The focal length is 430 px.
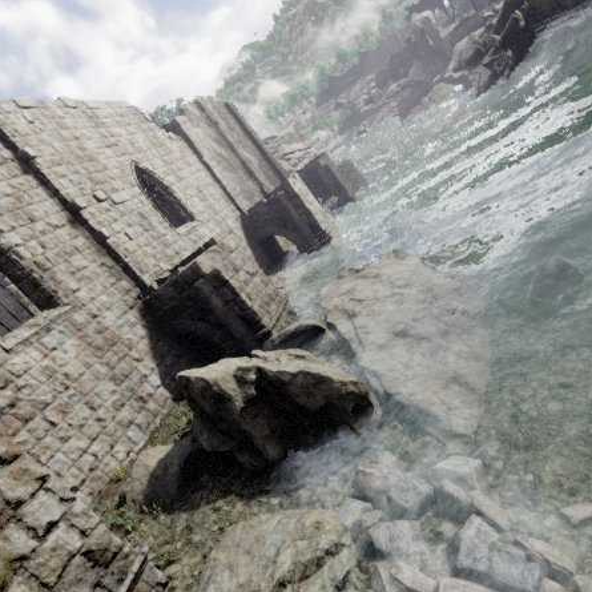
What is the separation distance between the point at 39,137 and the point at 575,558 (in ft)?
51.3

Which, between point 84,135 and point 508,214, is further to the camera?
point 84,135

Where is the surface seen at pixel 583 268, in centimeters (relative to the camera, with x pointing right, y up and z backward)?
(633, 61, -903)

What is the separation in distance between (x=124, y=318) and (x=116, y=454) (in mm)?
3929

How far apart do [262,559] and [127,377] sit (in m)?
6.91

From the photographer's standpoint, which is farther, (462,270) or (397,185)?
(397,185)

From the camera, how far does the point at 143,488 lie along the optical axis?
340 inches

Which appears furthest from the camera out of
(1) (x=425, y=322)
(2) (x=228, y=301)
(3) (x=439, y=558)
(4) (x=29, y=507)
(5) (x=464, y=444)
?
(2) (x=228, y=301)

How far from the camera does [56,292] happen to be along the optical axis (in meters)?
11.1

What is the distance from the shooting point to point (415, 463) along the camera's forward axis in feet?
22.3

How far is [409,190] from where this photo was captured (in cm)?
2304

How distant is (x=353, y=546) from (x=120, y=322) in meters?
9.01

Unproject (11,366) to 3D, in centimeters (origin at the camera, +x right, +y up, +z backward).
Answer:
(-600, -150, -935)

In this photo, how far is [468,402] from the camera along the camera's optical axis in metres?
7.15

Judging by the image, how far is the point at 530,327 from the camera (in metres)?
8.17

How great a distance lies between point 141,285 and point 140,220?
313 centimetres

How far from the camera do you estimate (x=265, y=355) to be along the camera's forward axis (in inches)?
347

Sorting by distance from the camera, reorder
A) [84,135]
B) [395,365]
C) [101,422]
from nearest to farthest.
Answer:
1. [395,365]
2. [101,422]
3. [84,135]

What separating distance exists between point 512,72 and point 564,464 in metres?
31.5

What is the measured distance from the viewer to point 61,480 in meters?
8.88

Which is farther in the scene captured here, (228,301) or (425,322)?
(228,301)

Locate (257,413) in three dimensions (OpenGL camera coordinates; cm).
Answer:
(-71, -221, -807)

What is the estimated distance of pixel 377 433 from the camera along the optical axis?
7807 mm
